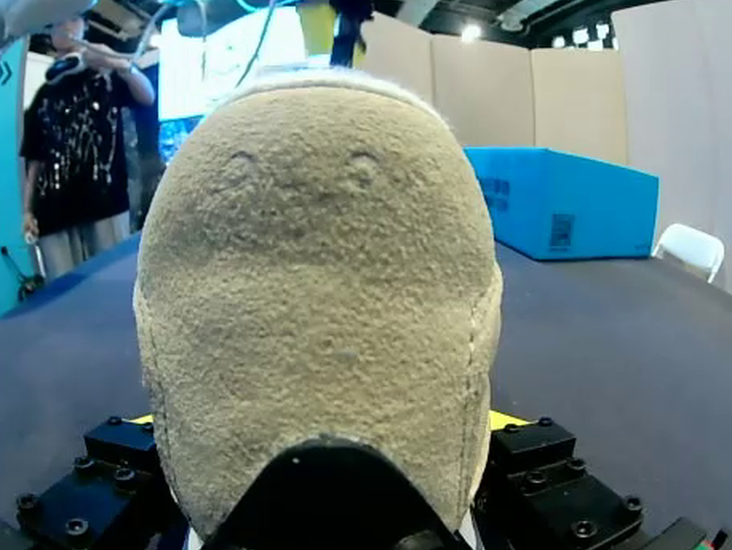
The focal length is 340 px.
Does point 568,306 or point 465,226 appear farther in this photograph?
point 568,306

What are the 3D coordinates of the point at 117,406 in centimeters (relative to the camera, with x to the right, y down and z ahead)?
(-12.9, 7.0, 13.2)

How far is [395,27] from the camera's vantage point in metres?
1.782

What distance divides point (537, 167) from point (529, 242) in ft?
0.321

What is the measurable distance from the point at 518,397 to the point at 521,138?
2681mm

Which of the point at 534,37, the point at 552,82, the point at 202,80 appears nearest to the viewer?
the point at 202,80

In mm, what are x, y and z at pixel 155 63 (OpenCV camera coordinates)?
(-1393, -1485, 1635)

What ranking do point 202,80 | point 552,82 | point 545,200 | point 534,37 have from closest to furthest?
1. point 545,200
2. point 202,80
3. point 552,82
4. point 534,37

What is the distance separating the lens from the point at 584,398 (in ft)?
0.492

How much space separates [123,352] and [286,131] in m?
0.214

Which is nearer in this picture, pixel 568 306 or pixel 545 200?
pixel 568 306

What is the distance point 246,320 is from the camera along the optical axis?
0.049 meters

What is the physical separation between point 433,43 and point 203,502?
2.620 metres

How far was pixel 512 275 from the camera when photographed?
13.35 inches

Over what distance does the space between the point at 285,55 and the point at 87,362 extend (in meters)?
1.830

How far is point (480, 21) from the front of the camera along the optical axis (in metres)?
2.915

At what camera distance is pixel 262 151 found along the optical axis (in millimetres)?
50

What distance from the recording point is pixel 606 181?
0.371 m

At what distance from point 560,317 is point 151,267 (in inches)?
11.01

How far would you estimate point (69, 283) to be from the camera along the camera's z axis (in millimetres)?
296

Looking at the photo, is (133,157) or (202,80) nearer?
(202,80)

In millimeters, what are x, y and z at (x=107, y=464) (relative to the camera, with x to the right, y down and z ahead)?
(-61, 46, 54)

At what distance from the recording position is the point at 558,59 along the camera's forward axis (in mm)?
1791
